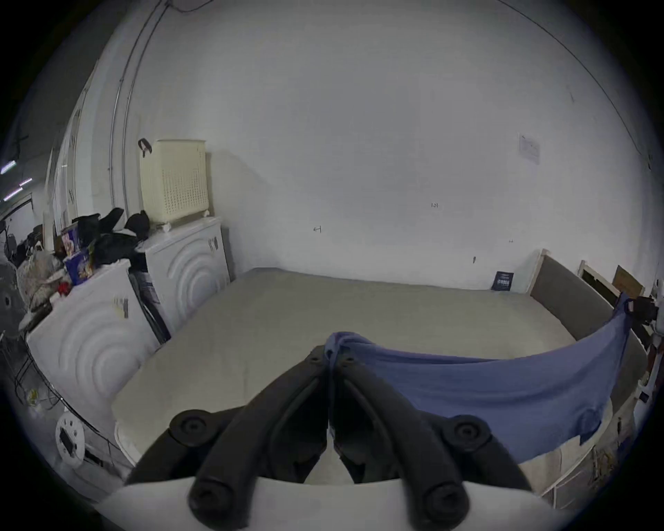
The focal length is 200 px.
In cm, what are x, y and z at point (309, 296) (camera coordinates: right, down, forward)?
(-11.1, 14.8, 95.2)

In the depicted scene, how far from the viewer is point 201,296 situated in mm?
926

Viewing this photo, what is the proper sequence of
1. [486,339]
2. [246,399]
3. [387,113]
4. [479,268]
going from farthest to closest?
[479,268], [387,113], [486,339], [246,399]

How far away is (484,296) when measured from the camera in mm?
960

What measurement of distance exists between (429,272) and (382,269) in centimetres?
29.0

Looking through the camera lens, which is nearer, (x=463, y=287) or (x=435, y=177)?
(x=435, y=177)

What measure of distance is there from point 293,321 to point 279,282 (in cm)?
34.8

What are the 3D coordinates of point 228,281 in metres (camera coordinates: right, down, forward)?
(-0.694, 0.100, 1.199)

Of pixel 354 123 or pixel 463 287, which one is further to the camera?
pixel 463 287

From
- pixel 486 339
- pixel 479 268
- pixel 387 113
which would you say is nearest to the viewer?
pixel 486 339

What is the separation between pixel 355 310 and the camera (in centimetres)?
86.4

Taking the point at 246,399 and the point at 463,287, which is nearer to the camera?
the point at 246,399

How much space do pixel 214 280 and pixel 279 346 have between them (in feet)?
2.265

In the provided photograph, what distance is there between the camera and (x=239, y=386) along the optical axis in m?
0.474

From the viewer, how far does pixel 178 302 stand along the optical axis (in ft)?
2.469

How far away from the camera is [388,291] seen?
101.6cm

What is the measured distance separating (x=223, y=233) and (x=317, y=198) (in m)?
0.720

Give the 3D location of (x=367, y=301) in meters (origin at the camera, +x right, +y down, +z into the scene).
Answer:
(0.172, 0.170, 0.933)

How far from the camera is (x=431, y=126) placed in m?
0.766

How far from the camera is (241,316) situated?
772 millimetres

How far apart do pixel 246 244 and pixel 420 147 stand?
120.0 cm

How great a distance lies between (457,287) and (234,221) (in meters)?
1.505

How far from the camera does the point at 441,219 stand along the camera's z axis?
0.958 m
